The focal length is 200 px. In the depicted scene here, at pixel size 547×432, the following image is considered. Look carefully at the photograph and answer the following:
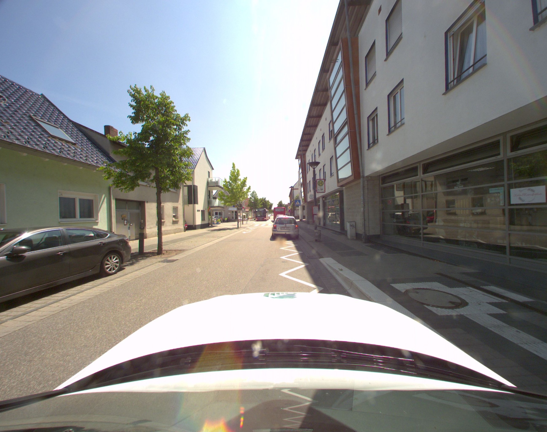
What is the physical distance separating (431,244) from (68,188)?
15.2 meters

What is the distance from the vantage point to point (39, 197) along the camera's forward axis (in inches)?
325

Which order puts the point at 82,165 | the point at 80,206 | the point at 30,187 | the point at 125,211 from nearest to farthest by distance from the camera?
the point at 30,187 < the point at 82,165 < the point at 80,206 < the point at 125,211

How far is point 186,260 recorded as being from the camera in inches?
285

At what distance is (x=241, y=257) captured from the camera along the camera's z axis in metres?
7.26

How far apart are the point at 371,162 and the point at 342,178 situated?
3.66 metres

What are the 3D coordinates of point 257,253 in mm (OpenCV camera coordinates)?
(-769, 1507, 8026)

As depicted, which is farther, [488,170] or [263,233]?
[263,233]

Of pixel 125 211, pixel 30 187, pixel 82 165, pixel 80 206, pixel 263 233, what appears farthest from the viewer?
pixel 263 233

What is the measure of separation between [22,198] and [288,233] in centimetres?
1138

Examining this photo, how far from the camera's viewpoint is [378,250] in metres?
7.90

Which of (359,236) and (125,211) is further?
(125,211)

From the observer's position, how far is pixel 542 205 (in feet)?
13.4

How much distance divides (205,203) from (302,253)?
75.7ft

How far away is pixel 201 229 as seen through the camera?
2419 centimetres

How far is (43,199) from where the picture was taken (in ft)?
27.5

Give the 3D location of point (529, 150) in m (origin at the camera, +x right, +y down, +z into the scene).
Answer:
(5.25, -1.32, 4.25)

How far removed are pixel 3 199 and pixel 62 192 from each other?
6.98ft

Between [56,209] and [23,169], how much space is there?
183cm

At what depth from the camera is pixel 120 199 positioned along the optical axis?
1310 centimetres

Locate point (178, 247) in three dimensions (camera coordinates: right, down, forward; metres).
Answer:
(-5.11, 1.67, 10.61)

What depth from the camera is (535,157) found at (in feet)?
20.3
